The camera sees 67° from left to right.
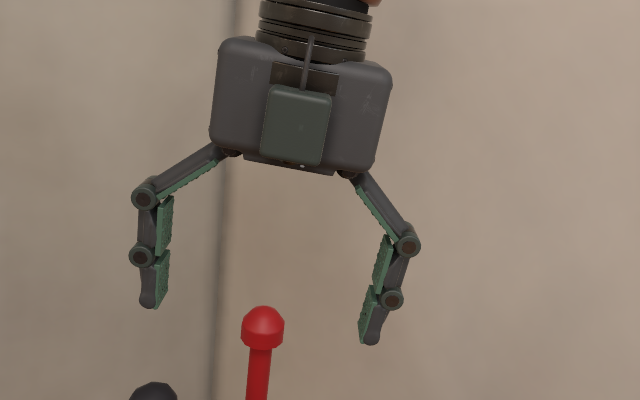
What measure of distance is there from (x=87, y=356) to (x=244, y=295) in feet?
0.928

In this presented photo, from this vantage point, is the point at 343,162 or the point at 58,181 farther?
the point at 58,181

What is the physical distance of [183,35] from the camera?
0.773m

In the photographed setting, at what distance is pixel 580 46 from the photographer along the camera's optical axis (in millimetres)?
470

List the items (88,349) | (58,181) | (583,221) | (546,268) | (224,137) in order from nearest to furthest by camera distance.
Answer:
(224,137) < (583,221) < (546,268) < (58,181) < (88,349)

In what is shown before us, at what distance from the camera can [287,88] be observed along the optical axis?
24.6 centimetres

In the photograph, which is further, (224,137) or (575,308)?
(575,308)

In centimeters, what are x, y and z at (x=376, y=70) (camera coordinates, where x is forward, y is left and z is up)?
(25.8, -3.0, 6.9)

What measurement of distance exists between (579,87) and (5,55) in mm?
667

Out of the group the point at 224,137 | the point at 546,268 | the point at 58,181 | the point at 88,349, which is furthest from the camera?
the point at 88,349

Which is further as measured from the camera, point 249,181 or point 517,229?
point 249,181

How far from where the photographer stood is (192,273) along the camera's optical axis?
93.3 centimetres

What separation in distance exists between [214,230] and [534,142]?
2.021 ft

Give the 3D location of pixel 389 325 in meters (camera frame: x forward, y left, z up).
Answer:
(0.688, -0.098, -0.177)

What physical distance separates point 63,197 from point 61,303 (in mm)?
175

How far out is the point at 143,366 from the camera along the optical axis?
91.7 cm

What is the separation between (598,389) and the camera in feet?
1.653

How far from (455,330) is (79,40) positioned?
63.2 centimetres

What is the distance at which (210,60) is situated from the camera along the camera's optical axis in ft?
2.694

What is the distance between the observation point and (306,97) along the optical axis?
0.240 m

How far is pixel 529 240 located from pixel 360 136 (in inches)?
13.57

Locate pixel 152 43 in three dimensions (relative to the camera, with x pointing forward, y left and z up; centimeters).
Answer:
(74.2, 25.5, 23.8)

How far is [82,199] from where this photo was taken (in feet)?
2.422
